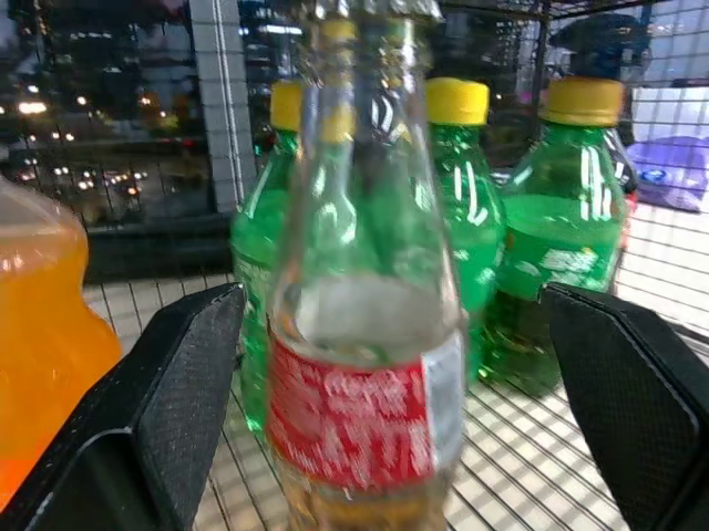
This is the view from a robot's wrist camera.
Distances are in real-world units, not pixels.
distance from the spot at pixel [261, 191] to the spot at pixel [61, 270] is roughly 8.4 cm
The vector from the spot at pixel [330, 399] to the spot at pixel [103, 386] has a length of 5.9 cm.
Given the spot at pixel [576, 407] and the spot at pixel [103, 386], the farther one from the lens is the spot at pixel [576, 407].
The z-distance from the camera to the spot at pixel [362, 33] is 9.6 cm.
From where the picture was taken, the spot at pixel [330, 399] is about 11.1 cm away.
